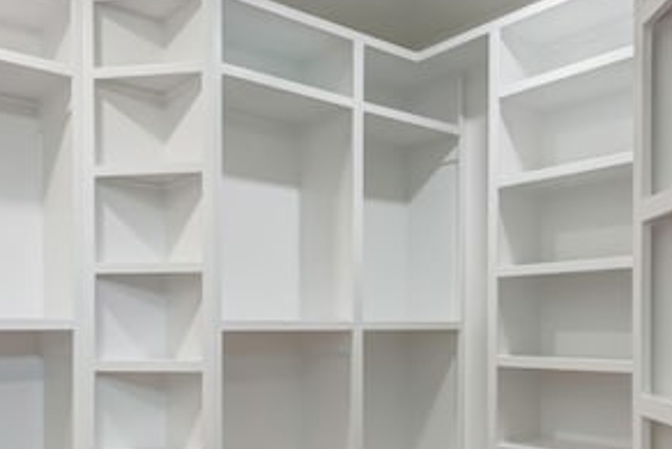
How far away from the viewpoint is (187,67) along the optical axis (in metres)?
2.67

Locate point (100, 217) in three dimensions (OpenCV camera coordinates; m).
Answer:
(-0.98, -0.03, 2.66)

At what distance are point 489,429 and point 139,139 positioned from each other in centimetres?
201

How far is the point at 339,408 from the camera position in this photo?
9.98 feet

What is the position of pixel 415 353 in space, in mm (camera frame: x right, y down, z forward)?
(427, 729, 3693)

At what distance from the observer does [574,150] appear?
10.7ft

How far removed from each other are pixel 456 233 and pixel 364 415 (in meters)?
1.06

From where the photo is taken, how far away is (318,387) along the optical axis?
10.4ft

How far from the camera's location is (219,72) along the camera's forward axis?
2.70m

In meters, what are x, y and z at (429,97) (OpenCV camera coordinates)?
(0.48, -0.66, 3.86)

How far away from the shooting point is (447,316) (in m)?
3.55

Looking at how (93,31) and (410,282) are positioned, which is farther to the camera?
(410,282)

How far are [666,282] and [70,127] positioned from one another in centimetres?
216

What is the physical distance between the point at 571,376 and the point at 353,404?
39.6 inches

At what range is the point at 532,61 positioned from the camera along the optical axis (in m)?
3.35

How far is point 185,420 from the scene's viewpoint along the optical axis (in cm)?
263

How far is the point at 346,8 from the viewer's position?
3.61 meters

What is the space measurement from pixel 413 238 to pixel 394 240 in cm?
11

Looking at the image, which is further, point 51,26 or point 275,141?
point 275,141

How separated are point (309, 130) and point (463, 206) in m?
0.88

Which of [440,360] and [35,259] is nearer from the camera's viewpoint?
[35,259]
